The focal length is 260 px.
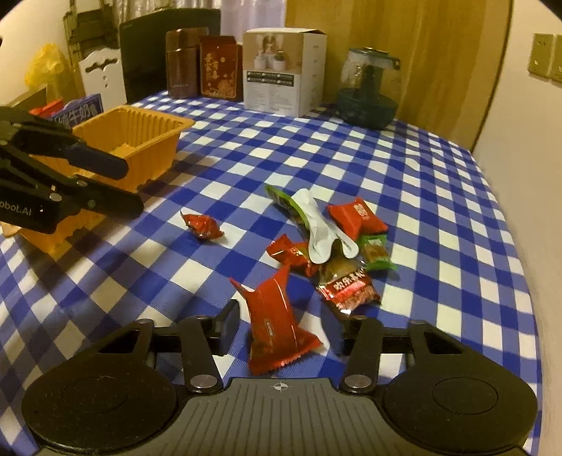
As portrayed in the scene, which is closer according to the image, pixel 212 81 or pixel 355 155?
pixel 355 155

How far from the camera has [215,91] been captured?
549mm

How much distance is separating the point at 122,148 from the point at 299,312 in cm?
40.6

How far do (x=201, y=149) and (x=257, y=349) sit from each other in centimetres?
32.1

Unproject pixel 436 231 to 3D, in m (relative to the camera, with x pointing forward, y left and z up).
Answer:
(0.271, -0.185, 0.014)

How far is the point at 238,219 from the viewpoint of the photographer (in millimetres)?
264

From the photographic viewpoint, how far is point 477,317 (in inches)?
7.45

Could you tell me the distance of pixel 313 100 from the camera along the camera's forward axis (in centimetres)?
51.6

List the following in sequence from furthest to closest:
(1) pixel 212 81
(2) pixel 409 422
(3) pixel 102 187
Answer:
(1) pixel 212 81 → (3) pixel 102 187 → (2) pixel 409 422

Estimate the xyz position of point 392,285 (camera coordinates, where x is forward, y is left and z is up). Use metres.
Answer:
(0.214, -0.099, -0.037)

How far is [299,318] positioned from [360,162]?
0.883 feet

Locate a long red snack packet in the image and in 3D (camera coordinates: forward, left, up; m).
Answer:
(276, 326), at (0.153, 0.002, -0.050)

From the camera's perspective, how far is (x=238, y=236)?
0.25 m

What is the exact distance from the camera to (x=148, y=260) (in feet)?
0.71

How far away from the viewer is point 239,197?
28.9 centimetres

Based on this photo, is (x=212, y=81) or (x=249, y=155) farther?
(x=212, y=81)

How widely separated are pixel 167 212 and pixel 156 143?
3.33 inches

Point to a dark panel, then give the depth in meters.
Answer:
[143,52], 0.682 meters

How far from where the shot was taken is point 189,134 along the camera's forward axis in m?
0.42
